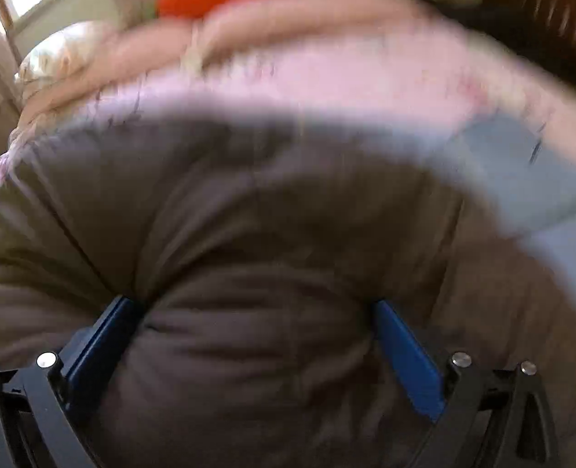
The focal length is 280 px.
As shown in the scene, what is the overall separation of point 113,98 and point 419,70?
2.011 ft

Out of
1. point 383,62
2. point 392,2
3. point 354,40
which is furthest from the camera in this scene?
point 392,2

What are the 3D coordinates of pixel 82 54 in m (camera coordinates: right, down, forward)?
(-0.567, -0.510, 0.512)

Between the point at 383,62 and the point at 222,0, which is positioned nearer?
the point at 383,62

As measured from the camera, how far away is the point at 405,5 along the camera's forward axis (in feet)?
1.826

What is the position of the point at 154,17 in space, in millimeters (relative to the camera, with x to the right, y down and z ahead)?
(-425, -729, 655)

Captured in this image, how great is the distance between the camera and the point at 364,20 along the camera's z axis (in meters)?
0.549

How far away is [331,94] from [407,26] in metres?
0.460

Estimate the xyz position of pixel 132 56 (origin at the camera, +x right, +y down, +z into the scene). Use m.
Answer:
(-0.400, -0.473, 0.552)

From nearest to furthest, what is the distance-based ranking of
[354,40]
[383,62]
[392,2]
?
1. [383,62]
2. [354,40]
3. [392,2]

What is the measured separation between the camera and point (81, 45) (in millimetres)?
501

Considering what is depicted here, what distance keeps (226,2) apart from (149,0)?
0.309 m

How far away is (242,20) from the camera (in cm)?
48.7

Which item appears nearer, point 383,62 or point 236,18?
point 383,62

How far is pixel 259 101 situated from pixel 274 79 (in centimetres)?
7.7

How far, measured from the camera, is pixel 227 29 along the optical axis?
1.599 ft

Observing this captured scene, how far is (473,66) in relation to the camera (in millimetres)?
356

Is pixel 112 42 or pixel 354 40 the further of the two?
pixel 112 42

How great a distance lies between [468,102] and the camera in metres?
0.278

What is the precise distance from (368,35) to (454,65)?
0.698ft

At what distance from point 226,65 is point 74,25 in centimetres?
65.5

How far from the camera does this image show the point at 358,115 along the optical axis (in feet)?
0.920

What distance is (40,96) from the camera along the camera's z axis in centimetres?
53.8
